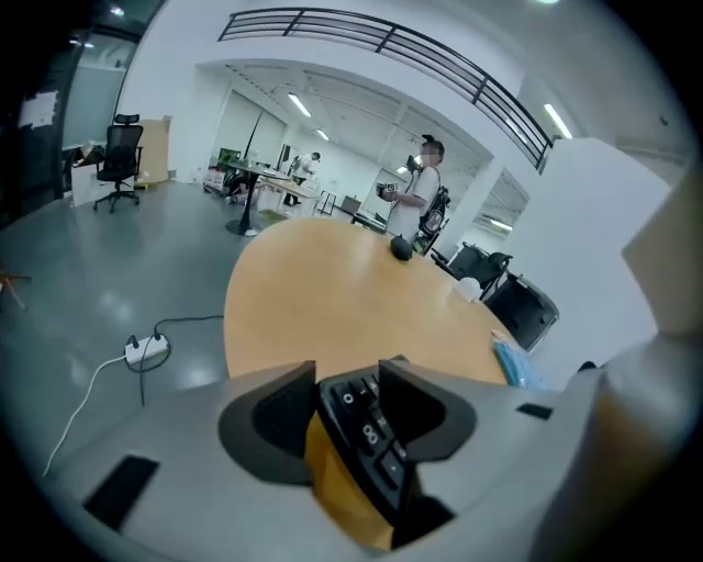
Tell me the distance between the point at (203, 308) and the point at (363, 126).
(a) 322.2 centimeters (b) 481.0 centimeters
(b)

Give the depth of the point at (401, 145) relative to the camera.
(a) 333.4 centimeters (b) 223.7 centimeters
(a)

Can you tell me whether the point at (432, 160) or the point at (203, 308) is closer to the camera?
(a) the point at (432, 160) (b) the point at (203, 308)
(b)

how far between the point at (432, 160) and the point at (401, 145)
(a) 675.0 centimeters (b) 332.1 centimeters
(b)

